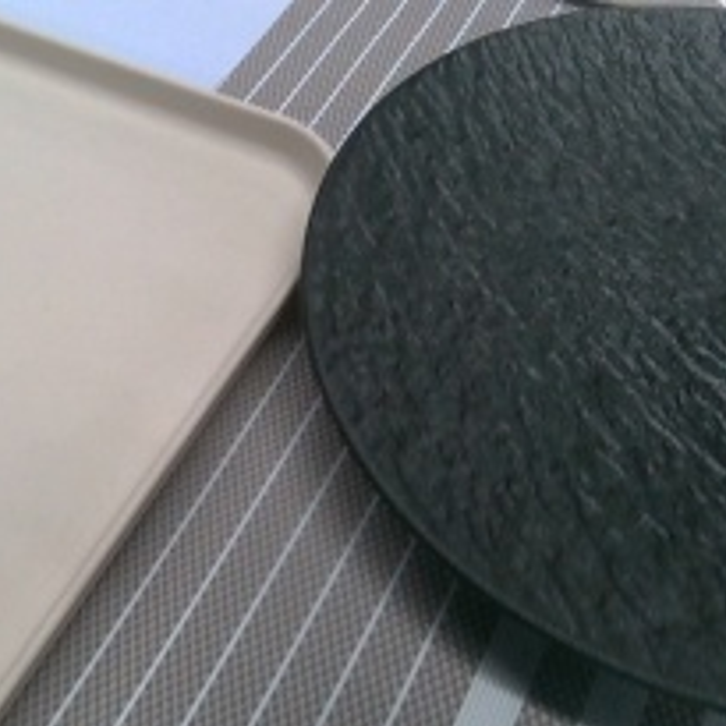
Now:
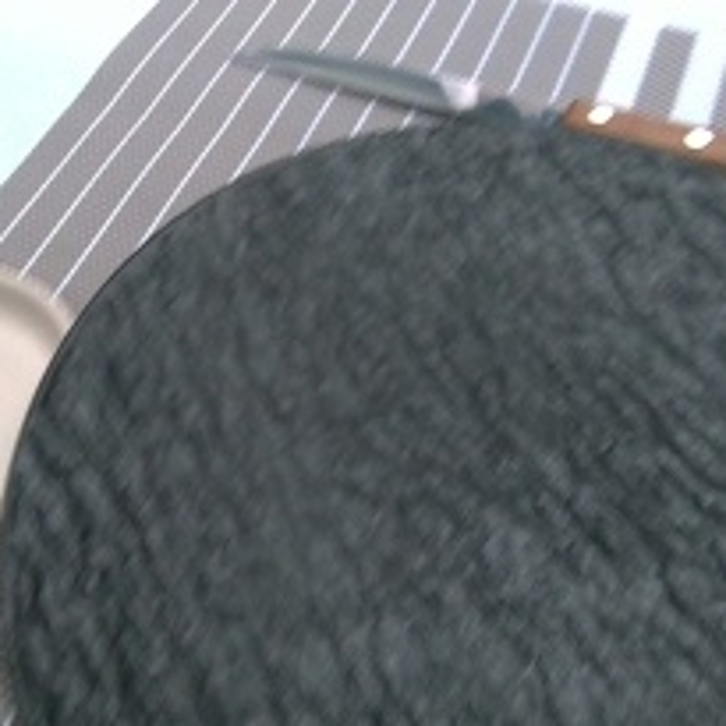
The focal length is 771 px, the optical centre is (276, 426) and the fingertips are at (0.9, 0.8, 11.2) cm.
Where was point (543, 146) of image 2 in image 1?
out of view
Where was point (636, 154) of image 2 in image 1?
out of view
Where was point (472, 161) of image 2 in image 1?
[667, 35]
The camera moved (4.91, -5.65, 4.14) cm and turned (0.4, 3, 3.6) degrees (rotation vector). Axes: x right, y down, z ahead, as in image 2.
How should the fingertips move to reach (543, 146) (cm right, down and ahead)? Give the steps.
In image 1: out of view, so can't triangulate
Depth by eye ≈ 19.8 cm
Right of the camera = (x − centre x) × depth / focal length = (543 − 276) × 19.8 / 771 = 6.9 cm
Down from the camera = (y − centre y) × depth / focal length = (146 − 426) × 19.8 / 771 = -7.2 cm
Offset = (right, down, depth) − fingertips = (6.9, -7.2, 19.8) − (0.9, 0.8, 11.2) = (6.0, -8.0, 8.6) cm
Between the fingers? no
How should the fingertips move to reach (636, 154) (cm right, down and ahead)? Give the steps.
In image 1: out of view, so can't triangulate
Depth by eye ≈ 19.5 cm
Right of the camera = (x − centre x) × depth / focal length = (636 − 276) × 19.5 / 771 = 9.1 cm
Down from the camera = (y − centre y) × depth / focal length = (154 − 426) × 19.5 / 771 = -6.9 cm
Offset = (right, down, depth) − fingertips = (9.1, -6.9, 19.5) − (0.9, 0.8, 11.2) = (8.2, -7.7, 8.3) cm
Between the fingers? no
